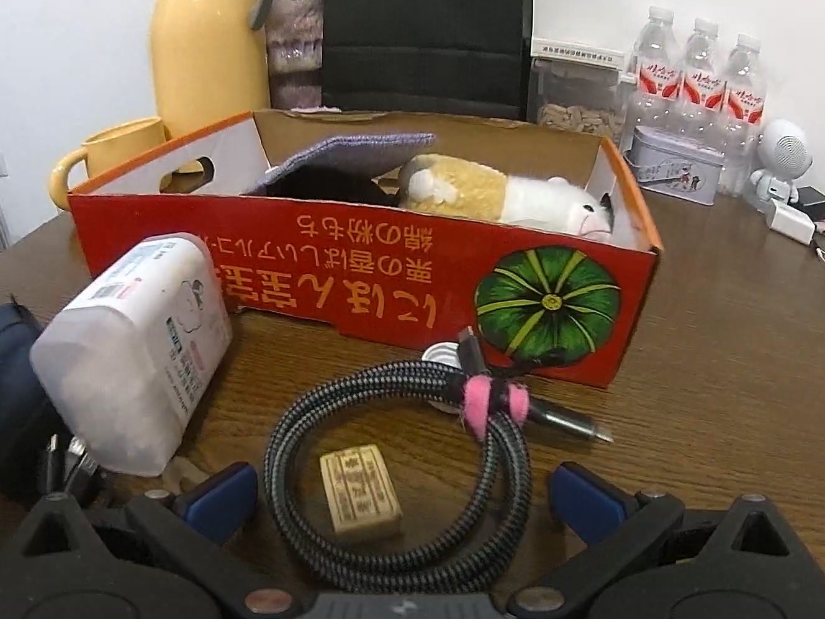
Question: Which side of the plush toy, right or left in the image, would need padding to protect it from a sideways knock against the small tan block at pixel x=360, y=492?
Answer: Left.

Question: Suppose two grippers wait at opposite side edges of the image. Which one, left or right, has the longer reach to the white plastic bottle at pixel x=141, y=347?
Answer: Right.

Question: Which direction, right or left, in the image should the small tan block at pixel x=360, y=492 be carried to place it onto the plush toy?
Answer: Right.

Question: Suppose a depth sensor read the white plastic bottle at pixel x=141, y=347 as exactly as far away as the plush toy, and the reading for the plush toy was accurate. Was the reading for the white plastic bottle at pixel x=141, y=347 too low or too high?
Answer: Too high.

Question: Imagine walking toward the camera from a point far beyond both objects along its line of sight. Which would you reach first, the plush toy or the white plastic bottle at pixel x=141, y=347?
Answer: The plush toy.

